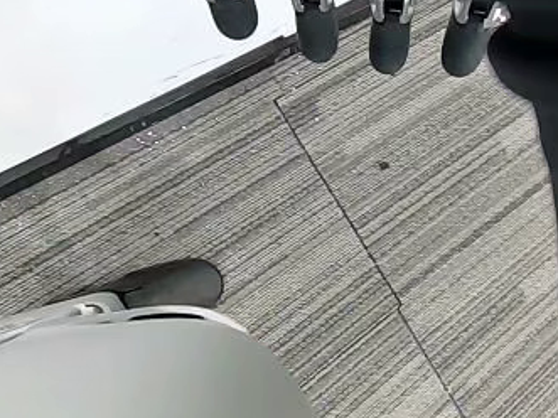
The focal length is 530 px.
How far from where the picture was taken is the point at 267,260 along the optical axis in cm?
60.5

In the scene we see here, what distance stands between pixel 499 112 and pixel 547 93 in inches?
27.96

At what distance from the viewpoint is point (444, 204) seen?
66.6 cm

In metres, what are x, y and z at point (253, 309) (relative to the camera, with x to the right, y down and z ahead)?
(-0.027, 0.111, 0.597)

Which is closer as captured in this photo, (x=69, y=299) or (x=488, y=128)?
(x=69, y=299)

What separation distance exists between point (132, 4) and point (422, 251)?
429mm

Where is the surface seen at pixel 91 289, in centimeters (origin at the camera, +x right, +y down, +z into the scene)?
(-18.6, 8.0, 56.6)

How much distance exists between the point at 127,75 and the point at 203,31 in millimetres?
83

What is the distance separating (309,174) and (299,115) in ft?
0.24

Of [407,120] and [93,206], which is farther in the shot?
[407,120]

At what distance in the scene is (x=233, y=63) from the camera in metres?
0.58

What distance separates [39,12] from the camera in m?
0.40

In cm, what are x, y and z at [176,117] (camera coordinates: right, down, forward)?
(-11.1, -10.3, 59.8)

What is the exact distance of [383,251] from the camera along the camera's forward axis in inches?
25.18

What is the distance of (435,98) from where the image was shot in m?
0.68

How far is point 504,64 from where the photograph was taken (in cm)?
6.4

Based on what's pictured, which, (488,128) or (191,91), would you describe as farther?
(488,128)

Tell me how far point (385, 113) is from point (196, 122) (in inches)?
9.21

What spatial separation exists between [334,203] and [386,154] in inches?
3.78

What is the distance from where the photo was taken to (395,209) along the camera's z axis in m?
0.65

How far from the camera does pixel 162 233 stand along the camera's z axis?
585 millimetres
